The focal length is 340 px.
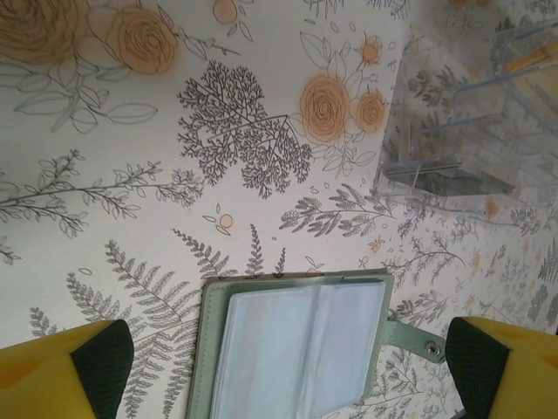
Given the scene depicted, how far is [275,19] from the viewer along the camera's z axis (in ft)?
0.578

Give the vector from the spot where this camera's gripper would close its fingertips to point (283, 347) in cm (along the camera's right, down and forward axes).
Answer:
(-0.1, 4.9, 11.2)

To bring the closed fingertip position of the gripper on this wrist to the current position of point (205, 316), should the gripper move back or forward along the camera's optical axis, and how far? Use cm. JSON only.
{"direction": "forward", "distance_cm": 8.3}

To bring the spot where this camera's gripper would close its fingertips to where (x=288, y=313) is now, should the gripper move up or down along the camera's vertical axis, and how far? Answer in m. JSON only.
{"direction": "down", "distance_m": 0.028}

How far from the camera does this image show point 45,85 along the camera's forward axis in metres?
0.126

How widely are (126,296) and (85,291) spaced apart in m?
0.017

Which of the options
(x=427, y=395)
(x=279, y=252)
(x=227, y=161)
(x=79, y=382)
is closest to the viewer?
(x=79, y=382)

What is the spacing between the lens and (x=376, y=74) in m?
0.227

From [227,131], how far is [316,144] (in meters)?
0.060

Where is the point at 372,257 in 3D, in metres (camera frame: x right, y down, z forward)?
(0.069, 0.036, 0.257)

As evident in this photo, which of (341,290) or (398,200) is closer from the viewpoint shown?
(341,290)

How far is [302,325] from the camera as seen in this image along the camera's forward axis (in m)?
0.212

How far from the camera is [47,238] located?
13.4 cm

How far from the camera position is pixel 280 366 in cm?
20.7

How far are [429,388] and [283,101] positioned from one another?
330mm

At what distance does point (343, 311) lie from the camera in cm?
23.3

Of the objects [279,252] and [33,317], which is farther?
[279,252]

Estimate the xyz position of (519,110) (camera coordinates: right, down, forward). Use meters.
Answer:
(0.146, -0.061, 0.207)

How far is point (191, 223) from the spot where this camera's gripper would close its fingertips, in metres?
0.092

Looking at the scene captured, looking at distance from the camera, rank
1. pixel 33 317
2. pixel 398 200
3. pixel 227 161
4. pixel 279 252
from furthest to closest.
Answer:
pixel 398 200 > pixel 279 252 > pixel 227 161 > pixel 33 317

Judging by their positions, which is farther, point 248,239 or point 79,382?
point 248,239

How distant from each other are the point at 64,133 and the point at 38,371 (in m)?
0.097

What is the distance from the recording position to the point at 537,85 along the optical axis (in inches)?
7.49

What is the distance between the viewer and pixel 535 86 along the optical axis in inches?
7.55

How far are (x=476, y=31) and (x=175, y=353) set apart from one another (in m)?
0.339

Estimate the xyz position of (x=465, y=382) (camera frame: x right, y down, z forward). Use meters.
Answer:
(0.047, 0.044, 0.086)

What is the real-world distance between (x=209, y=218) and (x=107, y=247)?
0.049 m
